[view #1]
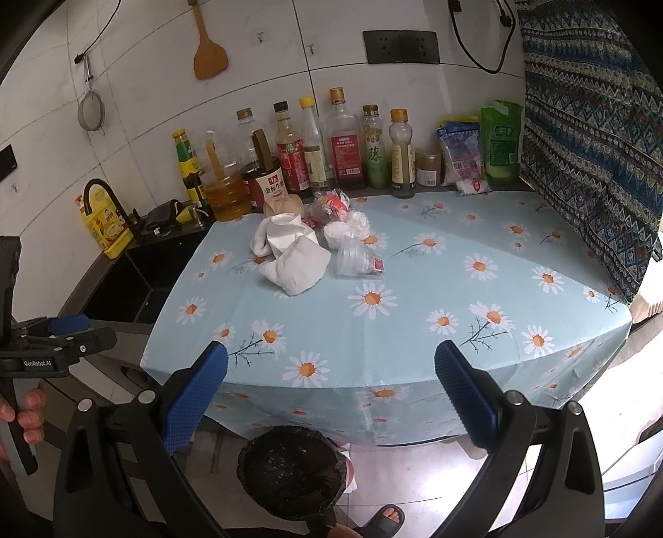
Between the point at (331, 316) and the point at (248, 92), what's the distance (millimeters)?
551
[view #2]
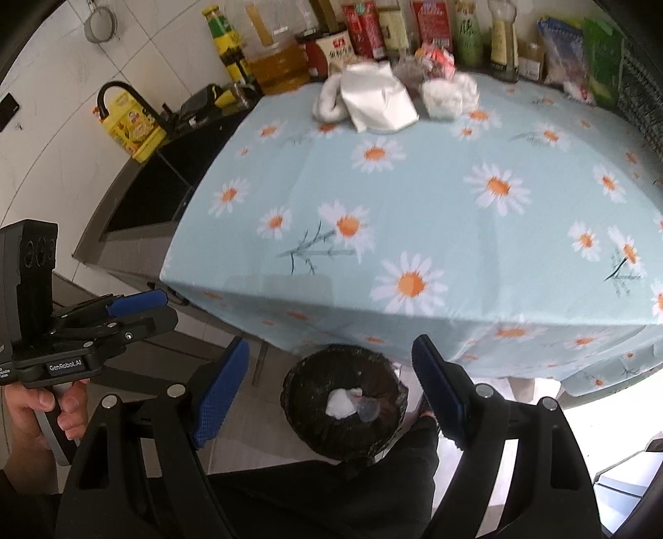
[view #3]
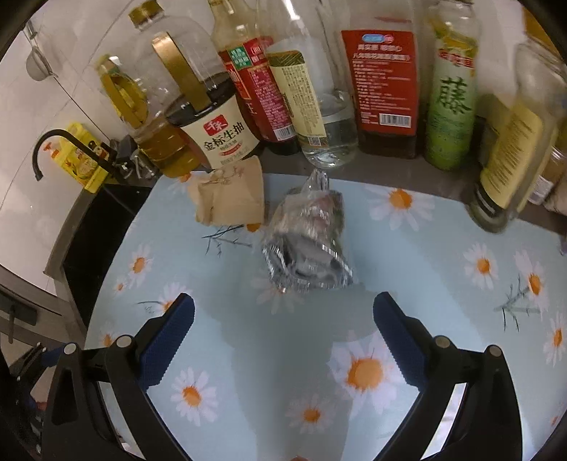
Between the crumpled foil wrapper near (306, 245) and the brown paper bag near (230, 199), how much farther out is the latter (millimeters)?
70
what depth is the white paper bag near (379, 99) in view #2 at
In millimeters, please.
228
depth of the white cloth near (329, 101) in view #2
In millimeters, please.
256
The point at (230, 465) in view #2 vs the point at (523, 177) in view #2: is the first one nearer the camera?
no
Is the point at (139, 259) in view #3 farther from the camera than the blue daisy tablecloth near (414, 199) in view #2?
yes
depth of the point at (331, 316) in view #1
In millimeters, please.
340
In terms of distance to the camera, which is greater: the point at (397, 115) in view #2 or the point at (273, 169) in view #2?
point at (273, 169) in view #2
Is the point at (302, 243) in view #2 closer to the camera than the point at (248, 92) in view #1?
yes
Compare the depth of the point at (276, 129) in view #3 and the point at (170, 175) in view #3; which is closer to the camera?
point at (276, 129) in view #3
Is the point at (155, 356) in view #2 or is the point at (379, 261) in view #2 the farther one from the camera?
point at (155, 356) in view #2
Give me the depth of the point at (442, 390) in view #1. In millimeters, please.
271
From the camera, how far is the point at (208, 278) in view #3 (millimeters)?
216
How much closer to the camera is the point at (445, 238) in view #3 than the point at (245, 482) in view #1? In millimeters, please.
266
